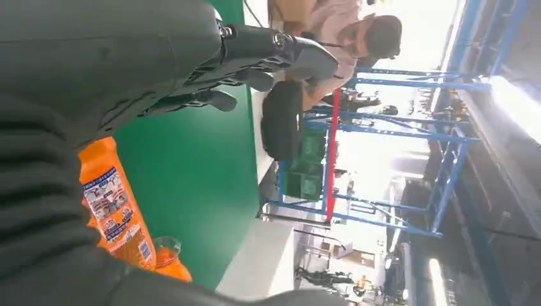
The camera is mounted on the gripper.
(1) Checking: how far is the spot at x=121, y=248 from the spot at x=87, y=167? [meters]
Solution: Roughly 0.119 meters
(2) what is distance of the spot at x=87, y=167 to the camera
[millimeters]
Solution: Roughly 291 millimeters
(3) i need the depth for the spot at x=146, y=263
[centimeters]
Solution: Roughly 38.9 centimeters
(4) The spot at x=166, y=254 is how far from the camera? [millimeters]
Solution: Roughly 494 millimeters
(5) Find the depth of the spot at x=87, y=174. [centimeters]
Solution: Roughly 29.2 centimeters
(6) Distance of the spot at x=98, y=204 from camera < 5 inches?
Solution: No
